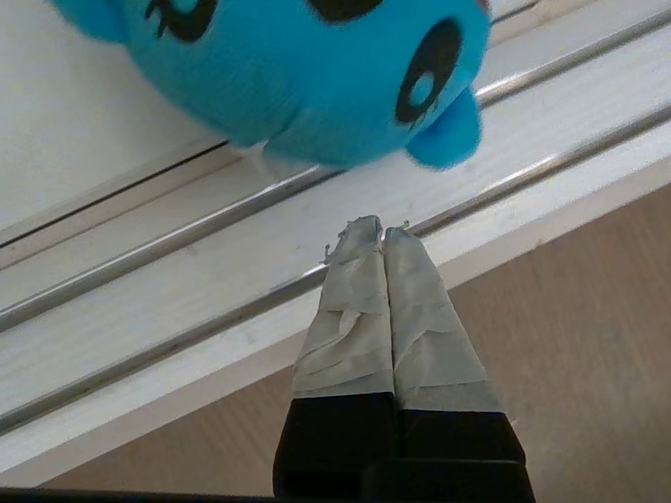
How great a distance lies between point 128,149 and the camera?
0.188m

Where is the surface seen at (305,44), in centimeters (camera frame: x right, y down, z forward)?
(-0.7, -5.1, 11.9)

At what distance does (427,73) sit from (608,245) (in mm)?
209

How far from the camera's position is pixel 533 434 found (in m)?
0.282

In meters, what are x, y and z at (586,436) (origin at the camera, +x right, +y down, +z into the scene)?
(0.150, 0.111, 0.286)

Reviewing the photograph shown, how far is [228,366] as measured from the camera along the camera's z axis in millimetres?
206

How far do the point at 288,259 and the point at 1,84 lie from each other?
0.420 feet

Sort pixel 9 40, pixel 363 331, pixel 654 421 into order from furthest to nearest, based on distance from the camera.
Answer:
pixel 654 421
pixel 9 40
pixel 363 331

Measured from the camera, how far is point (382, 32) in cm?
12.1

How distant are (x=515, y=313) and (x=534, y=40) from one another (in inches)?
5.79

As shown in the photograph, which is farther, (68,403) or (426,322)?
(68,403)

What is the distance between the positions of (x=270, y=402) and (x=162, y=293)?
101 mm

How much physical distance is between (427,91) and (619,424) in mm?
259

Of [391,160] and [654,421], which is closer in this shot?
[391,160]

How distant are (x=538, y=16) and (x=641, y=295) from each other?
0.179m

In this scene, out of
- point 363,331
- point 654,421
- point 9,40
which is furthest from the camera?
point 654,421

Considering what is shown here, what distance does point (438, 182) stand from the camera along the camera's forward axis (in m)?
0.209

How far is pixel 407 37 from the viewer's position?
0.408 ft

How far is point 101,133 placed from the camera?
187 mm

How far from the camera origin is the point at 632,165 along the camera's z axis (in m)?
0.221

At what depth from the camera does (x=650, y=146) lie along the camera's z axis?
221 millimetres

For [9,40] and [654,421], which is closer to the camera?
[9,40]

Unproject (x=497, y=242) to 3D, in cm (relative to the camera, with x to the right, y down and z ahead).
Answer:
(7.3, -0.4, 21.9)
